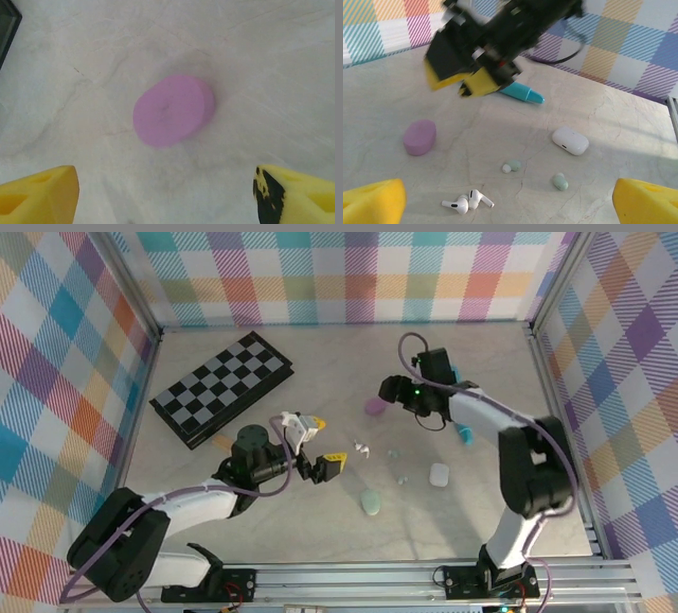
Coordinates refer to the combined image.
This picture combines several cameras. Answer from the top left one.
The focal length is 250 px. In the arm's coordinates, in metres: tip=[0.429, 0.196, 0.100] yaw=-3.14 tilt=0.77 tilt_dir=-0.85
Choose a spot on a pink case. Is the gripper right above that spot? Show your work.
Pink case: pixel (174, 110)
Spot straight below the gripper: (235, 146)
Gap right in the picture ≈ -0.032 m
Gap up in the picture ≈ 0.025 m
Picture right, in the arm's axes = (cos(yaw), sin(yaw)) = (cos(-3.14), sin(-3.14)) = (-1.000, -0.002)
Picture up, in the arm's axes = (-sin(yaw), cos(yaw)) = (0.002, -1.000)
Move = gap right · picture right + gap up · picture up = -0.032 · (-1.000, -0.002) + 0.025 · (0.002, -1.000) = (0.032, -0.025) m
New position = tip + move = (0.429, 0.196) + (0.032, -0.025) = (0.461, 0.171) m
Length of the move = √(0.032² + (-0.025)²) = 0.041 m
Lined up (within 0.02 m)? 0.041 ≥ 0.02, so no
